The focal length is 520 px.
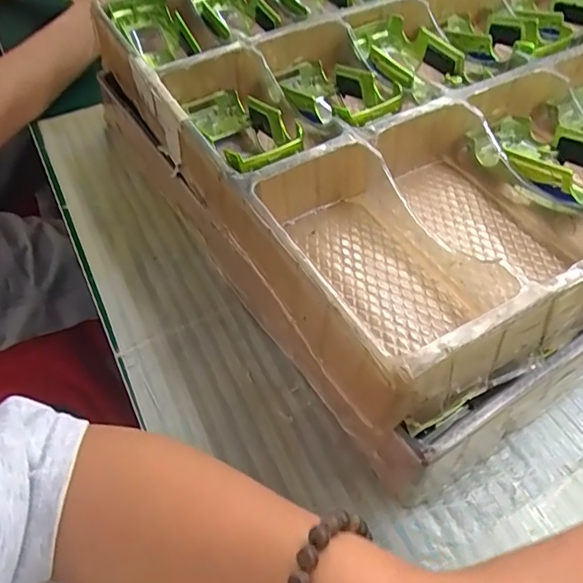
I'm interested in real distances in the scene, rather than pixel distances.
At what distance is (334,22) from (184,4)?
0.500ft

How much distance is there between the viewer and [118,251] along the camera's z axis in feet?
1.35

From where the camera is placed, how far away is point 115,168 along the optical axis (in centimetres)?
47.9

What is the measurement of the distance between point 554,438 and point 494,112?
228 millimetres

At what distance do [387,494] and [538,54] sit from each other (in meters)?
0.32

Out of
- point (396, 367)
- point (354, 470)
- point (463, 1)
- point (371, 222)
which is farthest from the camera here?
point (463, 1)

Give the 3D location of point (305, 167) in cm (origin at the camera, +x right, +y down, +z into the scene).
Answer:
(0.9, -7.6, 32.0)

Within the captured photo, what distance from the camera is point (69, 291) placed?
678 millimetres

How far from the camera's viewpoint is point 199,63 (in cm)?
40.1

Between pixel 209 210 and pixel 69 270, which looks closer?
pixel 209 210

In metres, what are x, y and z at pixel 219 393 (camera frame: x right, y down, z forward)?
(-0.046, 0.065, 0.334)

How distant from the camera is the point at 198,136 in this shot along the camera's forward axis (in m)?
0.34

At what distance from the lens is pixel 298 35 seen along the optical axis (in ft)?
1.38

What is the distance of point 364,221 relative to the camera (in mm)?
340

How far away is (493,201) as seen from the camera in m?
0.35

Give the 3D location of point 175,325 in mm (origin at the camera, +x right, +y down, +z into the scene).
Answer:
(-82, 24, 369)

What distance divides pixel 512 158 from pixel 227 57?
22.6cm

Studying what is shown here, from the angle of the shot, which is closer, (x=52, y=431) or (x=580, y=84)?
(x=52, y=431)

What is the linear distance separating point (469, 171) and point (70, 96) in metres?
0.43

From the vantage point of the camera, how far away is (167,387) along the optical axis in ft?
1.12

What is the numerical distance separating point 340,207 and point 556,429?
0.19 metres

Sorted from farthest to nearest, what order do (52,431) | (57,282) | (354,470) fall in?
(57,282)
(354,470)
(52,431)
